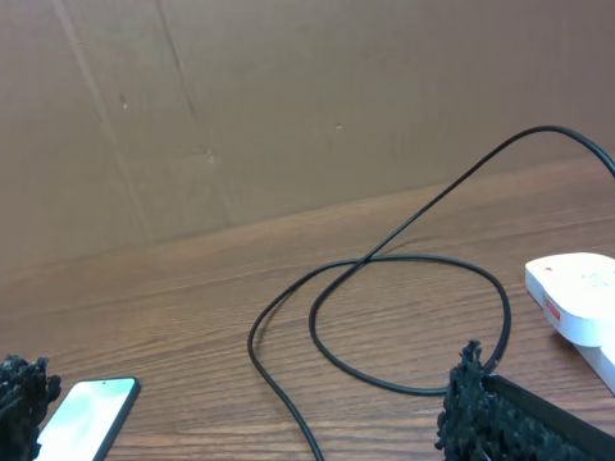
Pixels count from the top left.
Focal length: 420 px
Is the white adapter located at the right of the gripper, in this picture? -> yes
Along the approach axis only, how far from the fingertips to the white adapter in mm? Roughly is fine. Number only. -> 138
